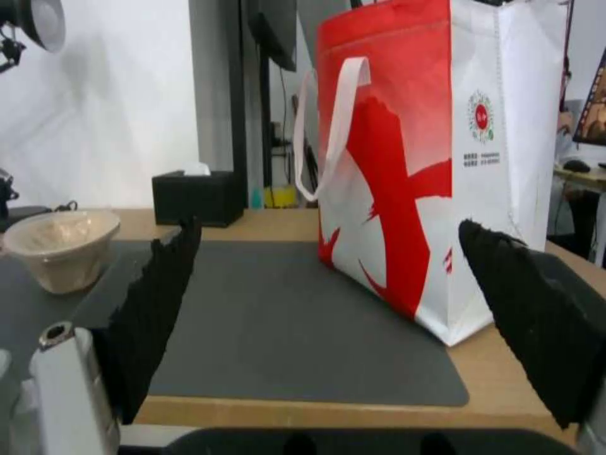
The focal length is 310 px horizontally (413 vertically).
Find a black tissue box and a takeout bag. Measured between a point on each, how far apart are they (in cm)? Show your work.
Black tissue box: pixel (211, 198), depth ≈ 75.0 cm
Takeout bag: pixel (439, 90), depth ≈ 32.2 cm
Offset in the image plane ≈ 37.4 cm
Depth offset = 75.0 - 32.2 = 42.8 cm
Straight-line distance = sqrt(offset in the image plane^2 + depth offset^2) = sqrt(37.4^2 + 42.8^2) = 56.8 cm
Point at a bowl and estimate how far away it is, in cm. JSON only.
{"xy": [74, 256], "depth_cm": 43.2}
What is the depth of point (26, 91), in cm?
93.5
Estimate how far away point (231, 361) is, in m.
0.349
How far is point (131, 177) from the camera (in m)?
0.955
